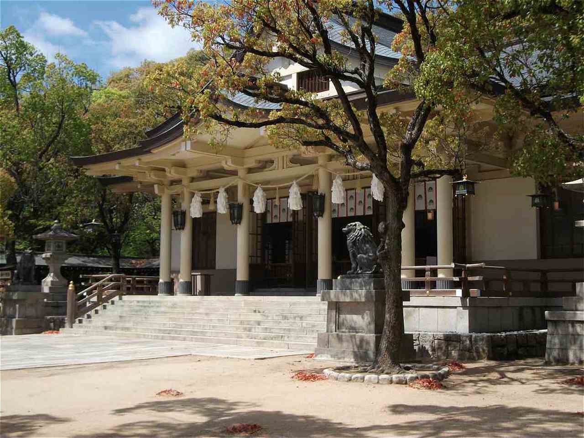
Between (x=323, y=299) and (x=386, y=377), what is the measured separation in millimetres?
2813

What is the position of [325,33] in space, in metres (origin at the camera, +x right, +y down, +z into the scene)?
(0.57, -3.13, 10.82)

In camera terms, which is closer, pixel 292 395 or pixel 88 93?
pixel 292 395

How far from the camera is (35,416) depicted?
7035 mm

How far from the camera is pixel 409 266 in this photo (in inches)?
609

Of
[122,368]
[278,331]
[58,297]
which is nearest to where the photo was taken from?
[122,368]

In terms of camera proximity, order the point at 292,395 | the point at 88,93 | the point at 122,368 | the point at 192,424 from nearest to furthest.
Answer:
1. the point at 192,424
2. the point at 292,395
3. the point at 122,368
4. the point at 88,93

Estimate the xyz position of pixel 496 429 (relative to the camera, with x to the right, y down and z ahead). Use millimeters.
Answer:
(1996, 2050, 6262)

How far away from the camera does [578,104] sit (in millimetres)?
10812

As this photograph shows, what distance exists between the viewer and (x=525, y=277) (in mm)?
17281

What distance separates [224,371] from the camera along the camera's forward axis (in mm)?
10656

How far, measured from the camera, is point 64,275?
3191 cm

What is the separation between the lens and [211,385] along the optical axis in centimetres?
927

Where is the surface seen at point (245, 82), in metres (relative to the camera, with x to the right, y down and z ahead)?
(-0.82, -2.42, 11.38)

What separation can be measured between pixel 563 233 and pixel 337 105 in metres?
8.27

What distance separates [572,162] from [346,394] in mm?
5162

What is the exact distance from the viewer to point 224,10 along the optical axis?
11.0m

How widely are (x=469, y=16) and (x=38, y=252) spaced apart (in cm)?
2768

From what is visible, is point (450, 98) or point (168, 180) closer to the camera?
point (450, 98)

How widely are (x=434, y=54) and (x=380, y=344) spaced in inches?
177

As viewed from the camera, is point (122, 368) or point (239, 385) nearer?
point (239, 385)

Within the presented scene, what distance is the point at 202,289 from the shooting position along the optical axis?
2514 centimetres

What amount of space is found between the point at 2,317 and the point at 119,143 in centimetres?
1295
